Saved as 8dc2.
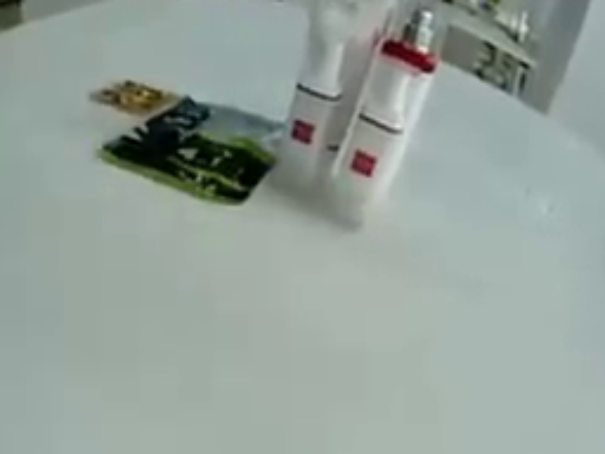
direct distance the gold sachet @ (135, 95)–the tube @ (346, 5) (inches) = 8.9
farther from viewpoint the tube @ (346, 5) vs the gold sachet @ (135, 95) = gold sachet
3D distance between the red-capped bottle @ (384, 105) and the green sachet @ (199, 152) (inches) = 5.8
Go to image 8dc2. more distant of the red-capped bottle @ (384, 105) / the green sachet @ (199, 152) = green sachet
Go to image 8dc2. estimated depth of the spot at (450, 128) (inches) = 24.7
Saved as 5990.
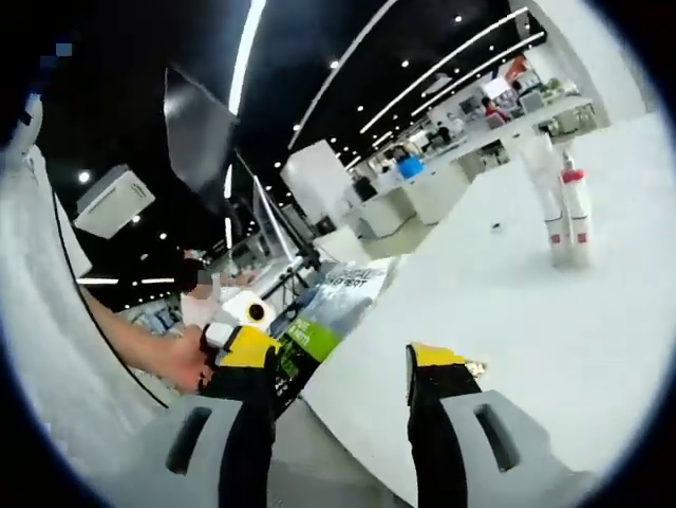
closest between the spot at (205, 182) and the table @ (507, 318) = table @ (507, 318)
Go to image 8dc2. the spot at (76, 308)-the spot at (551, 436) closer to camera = spot at (76, 308)
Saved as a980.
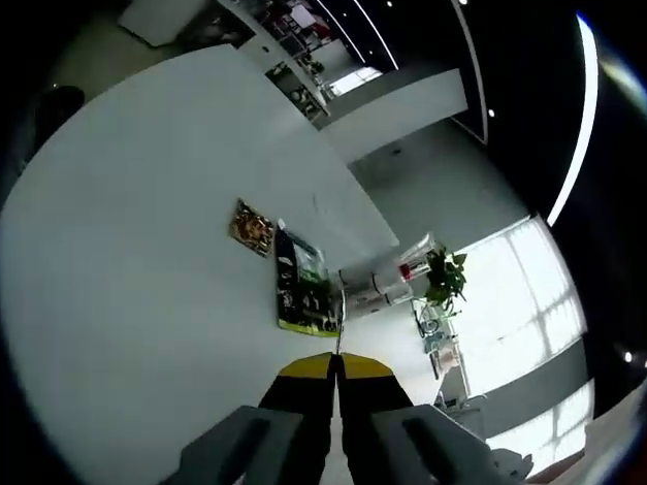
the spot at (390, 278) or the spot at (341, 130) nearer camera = spot at (390, 278)
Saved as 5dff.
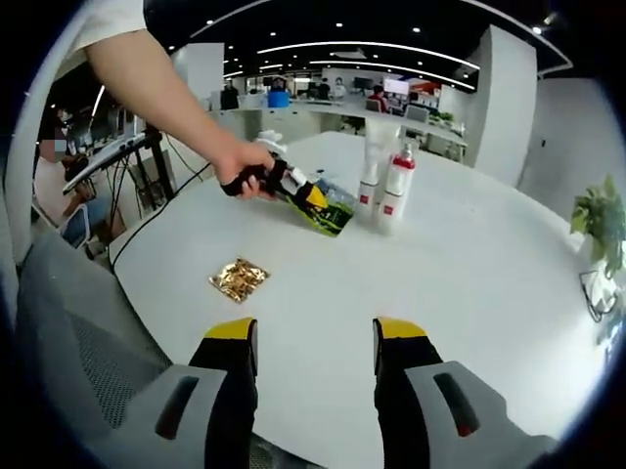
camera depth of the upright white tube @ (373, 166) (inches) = 12.6
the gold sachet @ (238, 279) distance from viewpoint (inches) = 10.4
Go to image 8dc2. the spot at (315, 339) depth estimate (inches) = 10.3
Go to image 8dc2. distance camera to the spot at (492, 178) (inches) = 21.3
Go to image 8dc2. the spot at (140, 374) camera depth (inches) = 8.2
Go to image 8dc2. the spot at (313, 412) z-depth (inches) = 8.8
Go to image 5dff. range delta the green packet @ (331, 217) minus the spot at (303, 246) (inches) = 2.0
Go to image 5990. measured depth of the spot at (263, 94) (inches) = 92.6
